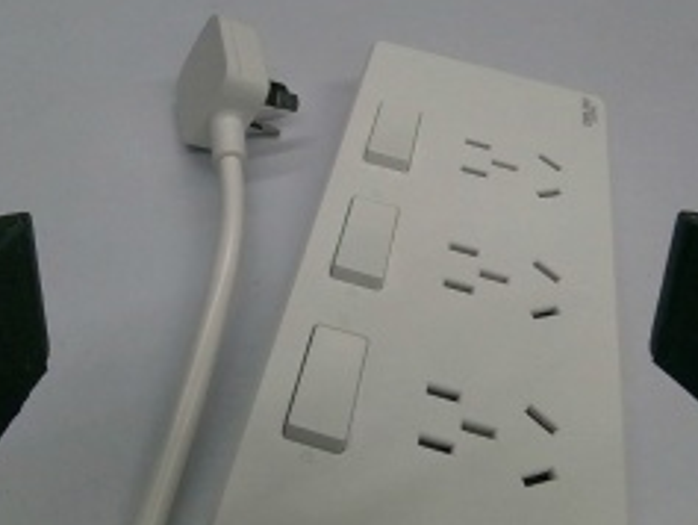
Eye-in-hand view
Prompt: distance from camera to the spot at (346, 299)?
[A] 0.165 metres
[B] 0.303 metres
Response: [A] 0.165 metres

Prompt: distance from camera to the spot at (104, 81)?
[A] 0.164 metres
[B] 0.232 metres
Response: [B] 0.232 metres

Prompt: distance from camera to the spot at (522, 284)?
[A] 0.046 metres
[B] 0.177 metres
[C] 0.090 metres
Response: [B] 0.177 metres

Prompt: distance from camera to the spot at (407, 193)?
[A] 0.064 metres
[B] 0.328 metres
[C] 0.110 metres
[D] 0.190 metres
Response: [D] 0.190 metres

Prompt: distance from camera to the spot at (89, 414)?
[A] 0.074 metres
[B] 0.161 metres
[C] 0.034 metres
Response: [B] 0.161 metres

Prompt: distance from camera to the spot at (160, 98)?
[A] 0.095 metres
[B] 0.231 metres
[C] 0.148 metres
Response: [B] 0.231 metres

